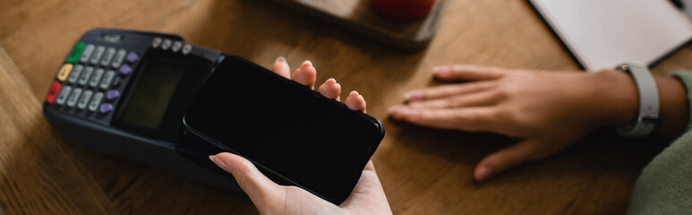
- the black terminal casing range from camera: 14 inches.
- proximity winner the smartphone vs the point at <276, 42>: The smartphone.
- camera range to the wristwatch: 17 inches.
- the smartphone at <284, 128> → the card reader keypad at <93, 79> length: 7 inches.
- farther from lens, the point at <307, 124> or the point at <104, 12>: The point at <104, 12>.
- the black terminal casing at <134, 136> ↔ the wristwatch at <644, 100> distance: 17 inches.
- dist the point at <104, 12> to the point at <307, 124>: 9 inches.
- the card reader keypad z distance from camera: 15 inches.
